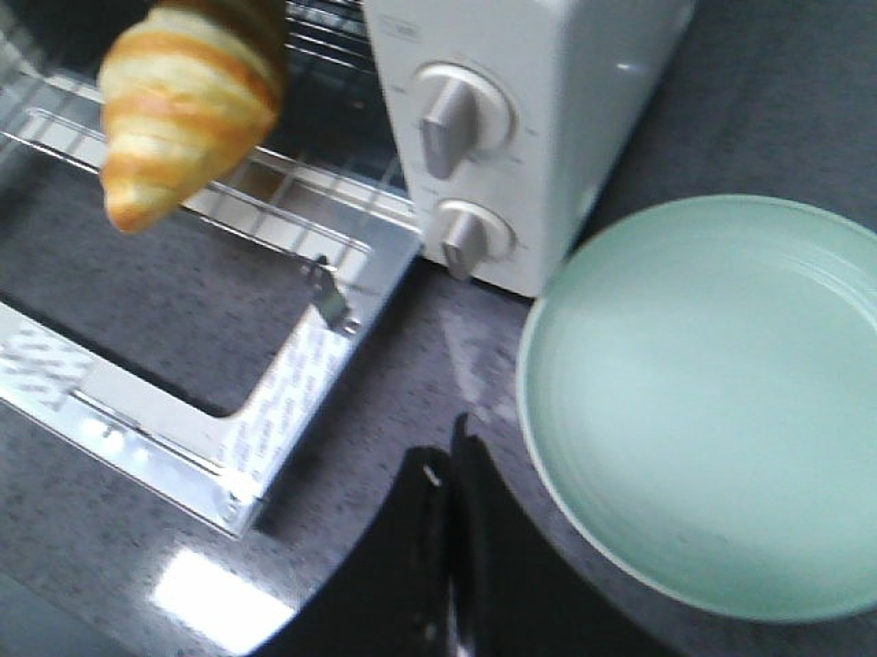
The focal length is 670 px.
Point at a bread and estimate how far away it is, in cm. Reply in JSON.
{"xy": [193, 78], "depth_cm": 28.2}
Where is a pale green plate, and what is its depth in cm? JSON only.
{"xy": [699, 363], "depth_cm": 32.5}
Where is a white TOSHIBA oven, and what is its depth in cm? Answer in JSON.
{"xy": [452, 130], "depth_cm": 20.7}
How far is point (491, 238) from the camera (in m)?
0.280
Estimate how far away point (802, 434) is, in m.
0.306
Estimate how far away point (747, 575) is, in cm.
27.9
